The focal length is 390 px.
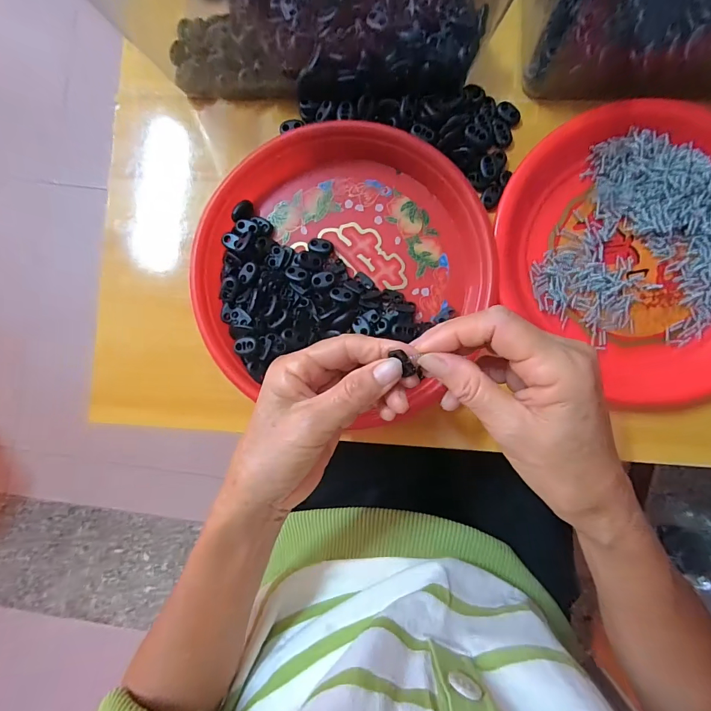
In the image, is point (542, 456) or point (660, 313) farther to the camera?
point (660, 313)

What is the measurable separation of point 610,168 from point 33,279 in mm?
2128

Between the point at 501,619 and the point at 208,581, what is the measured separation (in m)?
0.20

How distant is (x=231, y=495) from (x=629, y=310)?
332 mm

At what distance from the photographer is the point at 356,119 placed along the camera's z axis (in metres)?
0.32

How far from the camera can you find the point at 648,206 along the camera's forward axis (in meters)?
0.31

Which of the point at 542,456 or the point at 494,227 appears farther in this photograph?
the point at 494,227

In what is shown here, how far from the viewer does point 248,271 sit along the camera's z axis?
314mm

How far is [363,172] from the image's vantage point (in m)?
0.34

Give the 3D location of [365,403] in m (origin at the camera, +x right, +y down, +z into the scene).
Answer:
(0.006, 0.027, 0.218)

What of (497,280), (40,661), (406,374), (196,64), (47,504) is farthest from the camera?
(40,661)

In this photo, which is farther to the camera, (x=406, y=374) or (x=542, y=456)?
(x=406, y=374)

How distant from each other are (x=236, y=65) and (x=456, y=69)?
0.18 m

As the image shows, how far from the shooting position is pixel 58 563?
34.15 inches

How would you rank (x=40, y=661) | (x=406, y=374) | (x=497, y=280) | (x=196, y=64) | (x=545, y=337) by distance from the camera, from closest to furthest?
(x=545, y=337) < (x=406, y=374) < (x=497, y=280) < (x=196, y=64) < (x=40, y=661)

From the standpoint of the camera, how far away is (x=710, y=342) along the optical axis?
0.31 m

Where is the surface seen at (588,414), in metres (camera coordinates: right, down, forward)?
(0.109, 0.027, 0.180)

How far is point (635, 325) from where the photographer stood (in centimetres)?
31.6

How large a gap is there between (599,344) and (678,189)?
0.13 m

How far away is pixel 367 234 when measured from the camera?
331 millimetres

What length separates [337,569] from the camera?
0.32 meters

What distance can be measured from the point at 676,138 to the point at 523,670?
0.40m

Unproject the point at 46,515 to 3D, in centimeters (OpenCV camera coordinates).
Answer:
(-70.5, 36.4, 87.9)
